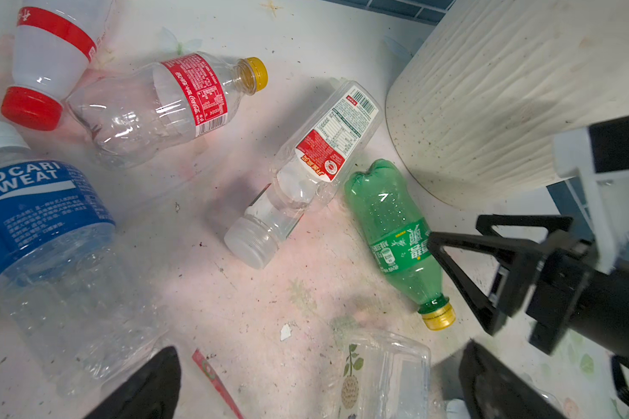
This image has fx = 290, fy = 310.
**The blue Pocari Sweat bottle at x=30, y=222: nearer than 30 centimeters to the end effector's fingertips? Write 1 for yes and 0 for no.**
1

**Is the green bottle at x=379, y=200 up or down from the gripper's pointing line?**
Move the gripper down.

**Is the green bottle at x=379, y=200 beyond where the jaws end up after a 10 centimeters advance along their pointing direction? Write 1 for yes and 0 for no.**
1

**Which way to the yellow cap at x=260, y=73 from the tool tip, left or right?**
Left, that's it.

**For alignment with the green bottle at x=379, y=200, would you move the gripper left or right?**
Right, as far as I can tell.

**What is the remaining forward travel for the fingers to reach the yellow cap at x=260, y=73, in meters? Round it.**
0.23 meters.

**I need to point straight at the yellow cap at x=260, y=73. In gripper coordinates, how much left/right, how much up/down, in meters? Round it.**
Go 0.06 meters to the left and 0.05 meters up.

